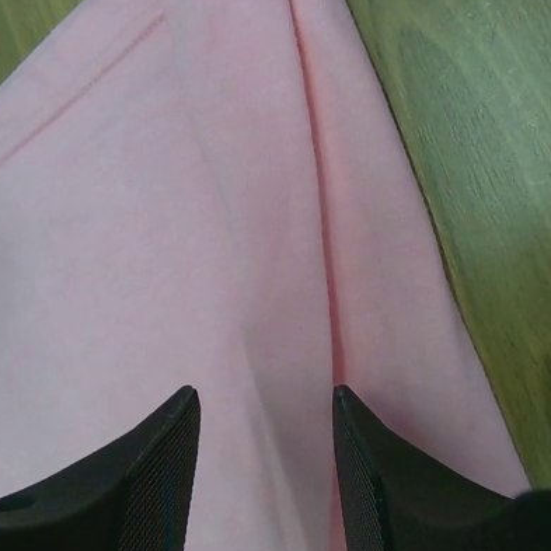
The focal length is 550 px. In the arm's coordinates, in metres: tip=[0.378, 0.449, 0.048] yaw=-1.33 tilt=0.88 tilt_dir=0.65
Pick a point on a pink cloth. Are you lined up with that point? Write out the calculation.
Pink cloth: at (180, 202)
Going straight down, the gripper lands at: (297, 383)
Offset right in the image ≈ -0.043 m
Offset up in the image ≈ 0.058 m
Image right, in the arm's axes = (cos(yaw), sin(yaw)) = (cos(-1.33), sin(-1.33)) = (0.238, -0.971)
Image up, in the arm's axes = (-sin(yaw), cos(yaw)) = (0.971, 0.238)
Move = offset right × image right + offset up × image up = -0.043 × (0.238, -0.971) + 0.058 × (0.971, 0.238) = (0.046, 0.056) m
Target = tip + move = (0.378, 0.449) + (0.046, 0.056) = (0.424, 0.505) m
Length of the move = √(0.046² + 0.056²) = 0.072 m
Lined up (within 0.02 m)? 0.072 ≥ 0.02, so no
